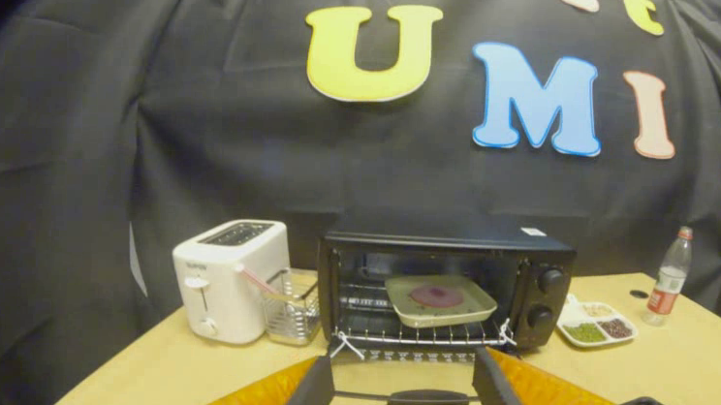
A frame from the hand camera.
- Depth of the rack at pixel <417, 332> from the viewer, in mm?
- Close to 426 mm.
- Which is nearest the camera out of the point at <425, 398> and the point at <248, 193>?
- The point at <425, 398> is nearer the lens.
- What depth does the camera see the point at <145, 275> at, in mm?
- The camera is 782 mm from the point at <145, 275>.
- Given the point at <277, 50> and the point at <588, 304>, return the one closer to the camera.
- The point at <588, 304>, by the look of it.
- please estimate depth for the point at <367, 92>
(Unit: mm)
- 686 mm, roughly.
- What's the depth of the point at <164, 136> in this frame, in mm?
- That's 735 mm.
